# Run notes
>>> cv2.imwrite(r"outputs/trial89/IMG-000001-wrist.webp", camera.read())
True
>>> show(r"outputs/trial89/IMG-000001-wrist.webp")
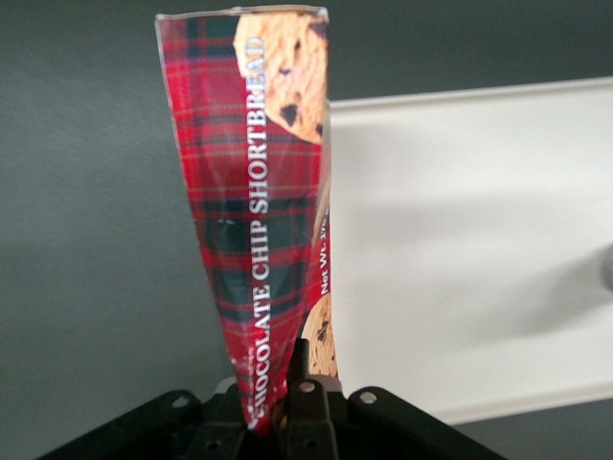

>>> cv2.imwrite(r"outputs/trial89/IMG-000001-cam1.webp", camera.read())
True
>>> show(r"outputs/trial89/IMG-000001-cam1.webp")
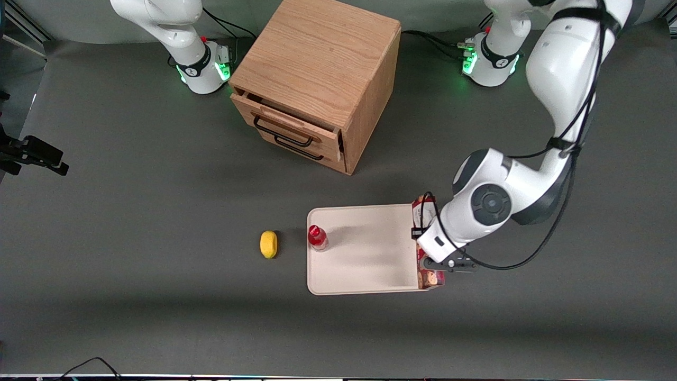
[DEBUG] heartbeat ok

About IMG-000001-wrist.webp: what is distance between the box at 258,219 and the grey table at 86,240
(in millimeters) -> 246 millimeters
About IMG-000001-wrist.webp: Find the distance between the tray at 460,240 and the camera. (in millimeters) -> 305 millimeters
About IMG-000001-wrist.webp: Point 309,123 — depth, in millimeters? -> 85 millimeters
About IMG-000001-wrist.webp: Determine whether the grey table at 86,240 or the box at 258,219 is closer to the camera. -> the box
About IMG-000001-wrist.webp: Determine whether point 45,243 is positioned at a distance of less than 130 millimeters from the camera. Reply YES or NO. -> NO
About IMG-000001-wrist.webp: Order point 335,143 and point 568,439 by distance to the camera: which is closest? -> point 335,143
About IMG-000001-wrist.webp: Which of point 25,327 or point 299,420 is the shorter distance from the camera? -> point 299,420
